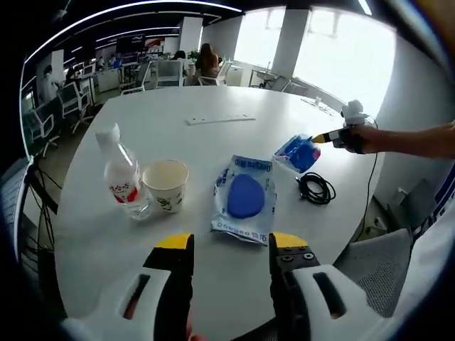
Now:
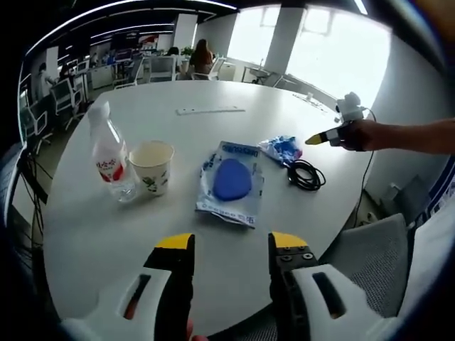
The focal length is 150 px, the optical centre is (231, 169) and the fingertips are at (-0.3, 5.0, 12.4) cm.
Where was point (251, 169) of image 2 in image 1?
[263, 185]
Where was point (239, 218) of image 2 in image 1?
[253, 236]
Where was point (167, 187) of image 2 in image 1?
[182, 205]
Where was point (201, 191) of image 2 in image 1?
[216, 210]
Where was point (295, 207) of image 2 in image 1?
[306, 221]
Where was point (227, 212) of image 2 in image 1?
[241, 231]
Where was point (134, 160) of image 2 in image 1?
[148, 182]
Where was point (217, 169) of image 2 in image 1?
[231, 185]
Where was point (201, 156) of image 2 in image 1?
[214, 171]
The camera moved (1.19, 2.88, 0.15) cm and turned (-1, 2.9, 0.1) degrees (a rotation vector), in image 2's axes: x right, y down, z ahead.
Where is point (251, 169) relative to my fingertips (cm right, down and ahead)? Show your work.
In image 1: (263, 185)
Lens distortion: small
Without the rotation = (263, 185) rotated by (1, -2.9, -0.1) degrees = (255, 182)
Disparity in y = 182 - 169 = 13 px
Pixels from centre = 182 - 169 = 13 px
Depth = (focal length · move down - pixels from centre · move ahead) / disparity = (150 · 2.88 - 13 · 0.15) / 13 = (432 - 1.95) / 13 = 430.05 / 13 = 33.1 cm
Right of the camera = (x - centre x) · depth / focal length = (251 - 231) · 33.1 / 150 = 4.4 cm
Down from the camera = (y - centre y) · depth / focal length = (169 - 169) · 33.1 / 150 = 0.0 cm
Offset = (right, down, depth) - fingertips = (4.4, 0.0, 33.1) - (-0.3, 5.0, 12.4) = (4.7, -5.0, 20.7) cm
Would closing now pinch that exact spot? no
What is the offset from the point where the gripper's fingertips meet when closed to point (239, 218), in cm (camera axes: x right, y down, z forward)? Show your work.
In image 1: (253, 236)
Lens distortion: too large to triangulate
Estimated depth ≈ 22.9 cm
Right of the camera ≈ 1.2 cm
Down from the camera ≈ 7.7 cm
Offset = (right, down, depth) - fingertips = (1.2, 7.7, 22.9) - (-0.3, 5.0, 12.4) = (1.5, 2.7, 10.5) cm
Would closing now pinch that exact spot? no
